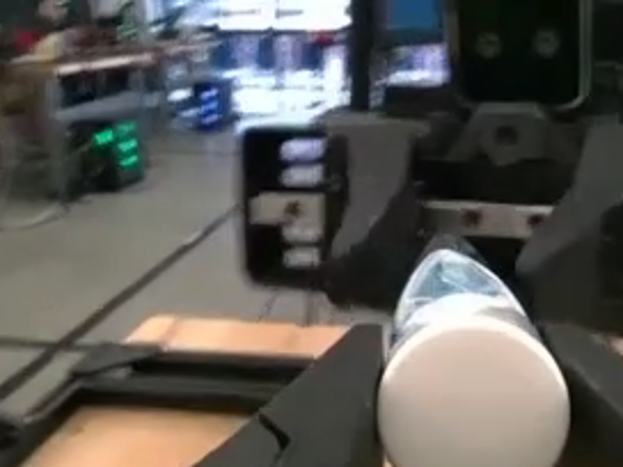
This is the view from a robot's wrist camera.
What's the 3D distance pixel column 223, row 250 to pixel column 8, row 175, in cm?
roughly 176.2 cm
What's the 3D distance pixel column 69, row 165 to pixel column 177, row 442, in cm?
roughly 445.7 cm
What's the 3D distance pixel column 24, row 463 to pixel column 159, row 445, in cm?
roughly 9.1 cm
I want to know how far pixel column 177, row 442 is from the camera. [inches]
Depth: 22.1 in.
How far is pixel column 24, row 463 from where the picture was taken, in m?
0.543 m or so.
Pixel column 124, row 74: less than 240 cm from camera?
no
